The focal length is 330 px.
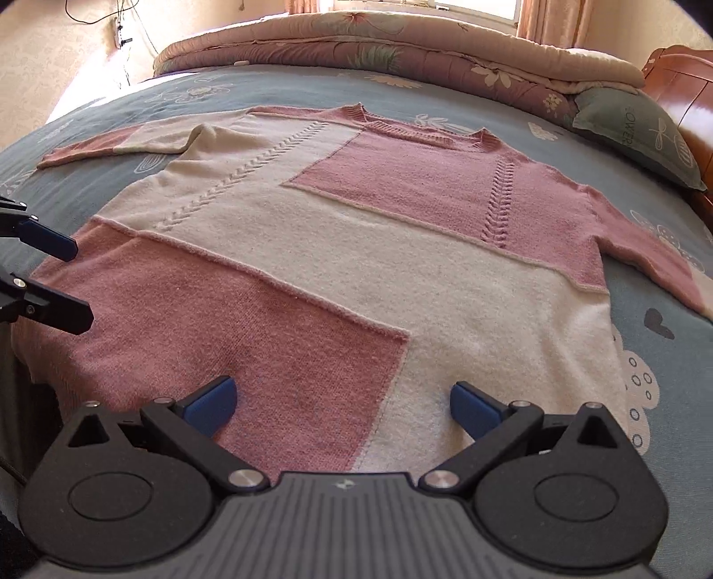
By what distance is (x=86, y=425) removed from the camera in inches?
2.59

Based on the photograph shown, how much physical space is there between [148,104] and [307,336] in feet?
2.441

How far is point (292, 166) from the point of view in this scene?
11.61 inches

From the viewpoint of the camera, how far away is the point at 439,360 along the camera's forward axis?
0.532 feet

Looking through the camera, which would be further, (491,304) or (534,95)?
(534,95)

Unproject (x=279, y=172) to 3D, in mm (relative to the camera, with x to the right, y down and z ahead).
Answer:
(-60, -123, 284)

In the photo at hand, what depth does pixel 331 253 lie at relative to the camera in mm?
211

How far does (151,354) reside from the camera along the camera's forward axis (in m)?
0.156

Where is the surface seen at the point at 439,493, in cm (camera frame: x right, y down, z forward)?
(1.8, 3.6, 5.4)

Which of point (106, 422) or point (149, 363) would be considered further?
point (149, 363)

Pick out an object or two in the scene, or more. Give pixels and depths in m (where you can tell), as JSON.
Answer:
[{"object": "green pillow", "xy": [637, 132]}, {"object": "folded floral quilt", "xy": [402, 45], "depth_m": 0.755}]

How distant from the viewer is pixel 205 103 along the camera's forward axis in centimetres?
50.6

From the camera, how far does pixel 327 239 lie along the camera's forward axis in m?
0.220

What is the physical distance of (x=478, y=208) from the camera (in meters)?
0.262

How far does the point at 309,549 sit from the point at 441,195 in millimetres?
280

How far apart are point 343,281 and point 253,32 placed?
123.6 cm

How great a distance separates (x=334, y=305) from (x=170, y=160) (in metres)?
0.300

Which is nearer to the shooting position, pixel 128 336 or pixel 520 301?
pixel 128 336
